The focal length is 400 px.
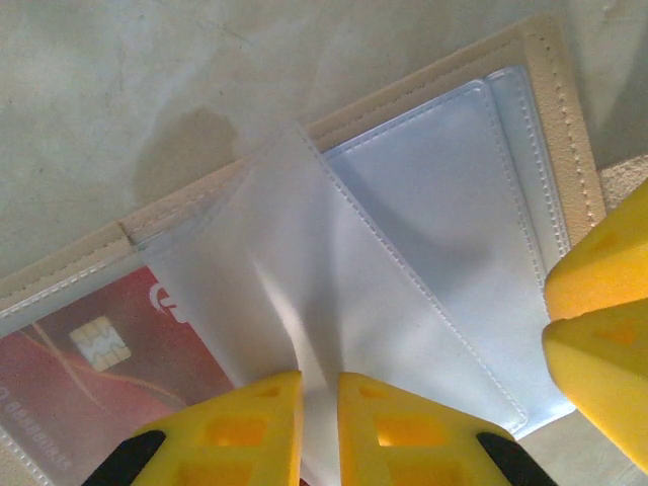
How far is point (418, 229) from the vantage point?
0.097m

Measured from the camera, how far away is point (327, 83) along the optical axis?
0.281ft

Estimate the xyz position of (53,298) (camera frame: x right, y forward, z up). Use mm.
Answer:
(-59, 87, -11)

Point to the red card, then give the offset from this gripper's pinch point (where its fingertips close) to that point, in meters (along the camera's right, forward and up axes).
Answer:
[61,385], offset (-0.061, -0.001, 0.002)

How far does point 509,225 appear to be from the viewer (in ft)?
0.330

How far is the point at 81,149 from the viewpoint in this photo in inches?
3.18

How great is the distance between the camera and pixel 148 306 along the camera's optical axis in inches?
3.58

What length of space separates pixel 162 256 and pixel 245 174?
0.083 feet

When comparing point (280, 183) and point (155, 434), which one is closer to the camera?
point (155, 434)

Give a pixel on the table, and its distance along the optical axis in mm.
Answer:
(122, 91), 79 mm

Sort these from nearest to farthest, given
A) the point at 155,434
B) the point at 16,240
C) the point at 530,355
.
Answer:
the point at 155,434, the point at 16,240, the point at 530,355

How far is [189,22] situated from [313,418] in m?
0.092

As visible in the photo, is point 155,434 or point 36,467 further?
point 36,467

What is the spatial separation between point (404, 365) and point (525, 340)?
35 millimetres

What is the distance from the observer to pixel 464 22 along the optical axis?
0.087 m

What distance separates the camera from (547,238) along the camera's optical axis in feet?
0.340

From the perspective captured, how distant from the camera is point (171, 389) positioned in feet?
0.316

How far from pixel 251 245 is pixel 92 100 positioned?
0.043m

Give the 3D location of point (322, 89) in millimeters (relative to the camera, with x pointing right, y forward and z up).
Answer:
(1, 86, 34)
